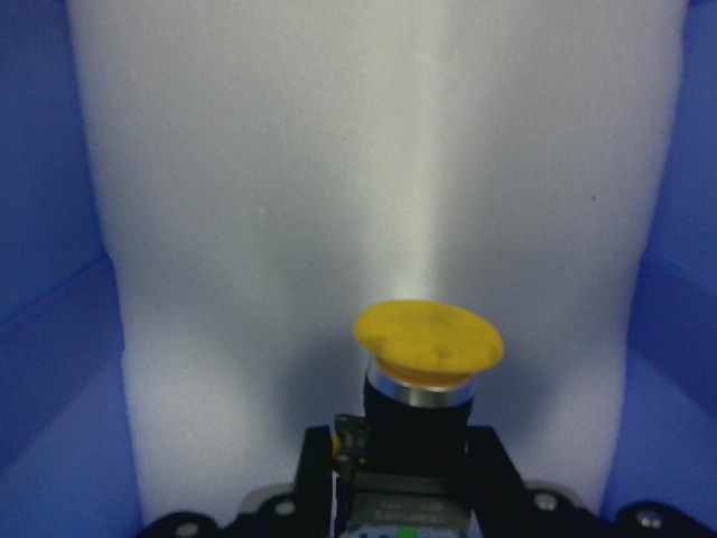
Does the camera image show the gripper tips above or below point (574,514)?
In the camera image, the gripper tips are above point (574,514).
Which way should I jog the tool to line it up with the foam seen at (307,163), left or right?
Confirmed: left.
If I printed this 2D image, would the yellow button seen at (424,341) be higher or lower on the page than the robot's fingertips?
The yellow button seen at (424,341) is higher in the 2D image.
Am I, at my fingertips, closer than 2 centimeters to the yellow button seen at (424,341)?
nope
